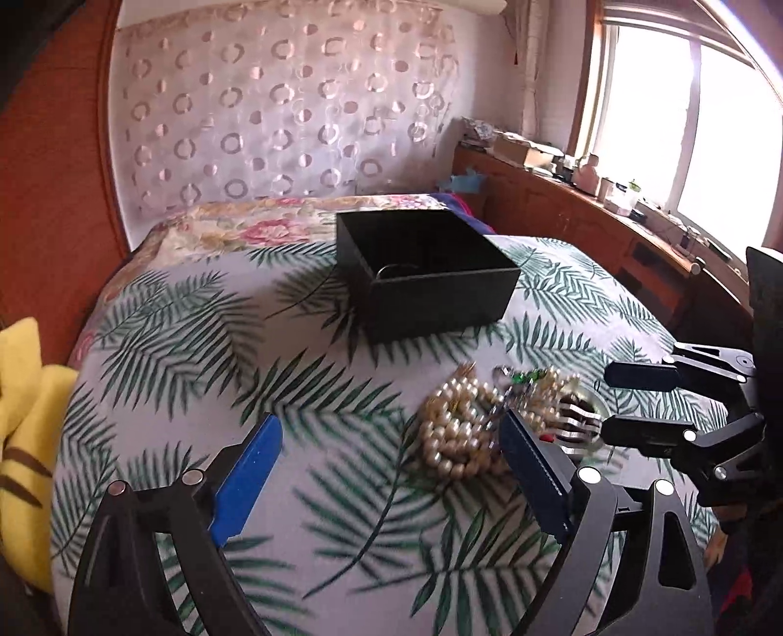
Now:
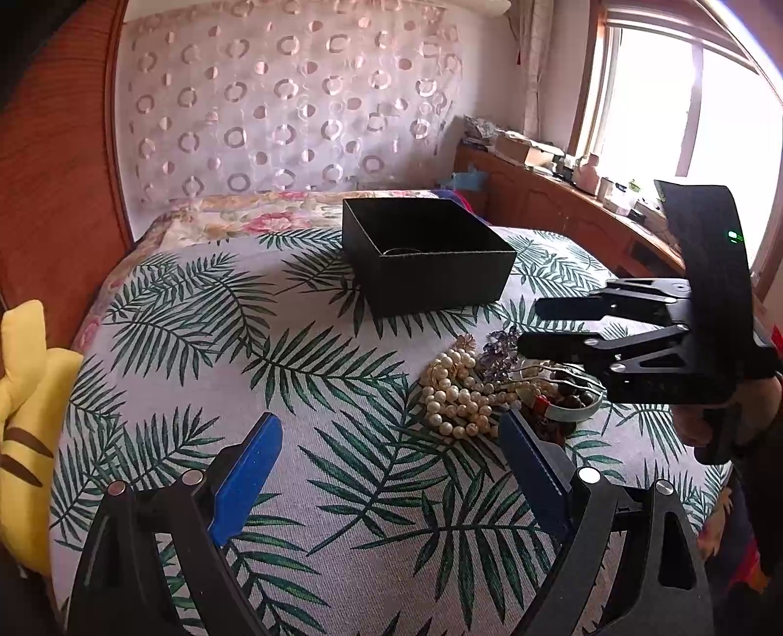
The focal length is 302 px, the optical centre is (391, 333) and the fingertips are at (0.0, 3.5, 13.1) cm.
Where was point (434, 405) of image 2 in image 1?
[432, 443]
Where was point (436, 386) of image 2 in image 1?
[435, 420]
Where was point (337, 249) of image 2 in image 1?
[331, 266]
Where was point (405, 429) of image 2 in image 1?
[402, 469]
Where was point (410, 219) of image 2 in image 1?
[407, 234]
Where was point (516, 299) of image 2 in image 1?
[519, 317]
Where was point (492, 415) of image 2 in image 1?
[493, 451]
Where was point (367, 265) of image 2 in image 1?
[362, 285]
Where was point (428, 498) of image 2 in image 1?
[426, 540]
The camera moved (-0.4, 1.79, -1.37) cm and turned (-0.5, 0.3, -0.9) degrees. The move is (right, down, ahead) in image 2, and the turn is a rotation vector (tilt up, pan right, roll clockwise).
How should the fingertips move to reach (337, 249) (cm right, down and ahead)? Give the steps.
Same point in image 1: (331, 266)
Lens distortion: too large to triangulate
Depth by eye ≈ 31.3 cm
Right of the camera ≈ -5.8 cm
Down from the camera ≈ -9.0 cm
From the fingertips = (right, down, depth) − fingertips = (-5.8, -9.0, 31.3) − (0.0, 3.5, 13.1) = (-5.8, -12.5, 18.2) cm
Is that point where the fingertips would close? no
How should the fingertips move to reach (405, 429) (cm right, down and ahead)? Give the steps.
Same point in image 1: (402, 469)
Lens distortion: too large to triangulate
Depth by eye ≈ 17.0 cm
Right of the camera ≈ 0.8 cm
Down from the camera ≈ 5.6 cm
From the fingertips = (right, down, depth) − fingertips = (0.8, 5.6, 17.0) − (0.0, 3.5, 13.1) = (0.8, 2.1, 3.9) cm
Is that point where the fingertips would close? no
